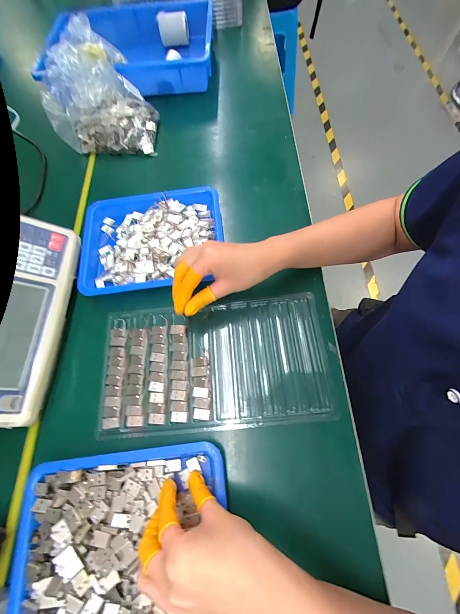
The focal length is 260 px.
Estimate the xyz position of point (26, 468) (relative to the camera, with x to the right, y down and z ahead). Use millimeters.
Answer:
(-234, 186, 298)

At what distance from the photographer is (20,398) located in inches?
12.16

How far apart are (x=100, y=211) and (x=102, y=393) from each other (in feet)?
0.958

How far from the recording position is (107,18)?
576mm

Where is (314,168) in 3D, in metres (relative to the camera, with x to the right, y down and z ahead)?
(0.524, -0.863, 1.614)

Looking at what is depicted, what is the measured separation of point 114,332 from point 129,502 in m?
0.200

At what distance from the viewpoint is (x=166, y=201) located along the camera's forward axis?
42.7 centimetres

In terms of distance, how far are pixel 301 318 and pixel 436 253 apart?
0.525 ft

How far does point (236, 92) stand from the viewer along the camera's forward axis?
55.6 centimetres

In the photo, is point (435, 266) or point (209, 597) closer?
point (209, 597)

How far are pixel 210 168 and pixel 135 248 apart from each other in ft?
0.715

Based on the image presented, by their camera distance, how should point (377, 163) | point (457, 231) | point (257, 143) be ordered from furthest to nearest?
1. point (377, 163)
2. point (257, 143)
3. point (457, 231)

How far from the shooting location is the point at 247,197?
1.470 feet

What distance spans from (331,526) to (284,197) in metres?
0.452

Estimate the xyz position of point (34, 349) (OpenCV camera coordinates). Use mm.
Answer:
(-250, 54, 331)

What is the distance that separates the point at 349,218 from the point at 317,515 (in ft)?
1.165

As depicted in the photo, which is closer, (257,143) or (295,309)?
(295,309)

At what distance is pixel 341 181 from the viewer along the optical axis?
1.396m

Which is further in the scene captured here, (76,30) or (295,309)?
(76,30)

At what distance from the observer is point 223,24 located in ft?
2.115

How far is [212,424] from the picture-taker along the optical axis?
1.023 ft

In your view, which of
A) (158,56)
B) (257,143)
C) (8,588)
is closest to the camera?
(8,588)

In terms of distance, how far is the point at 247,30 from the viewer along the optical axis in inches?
25.64
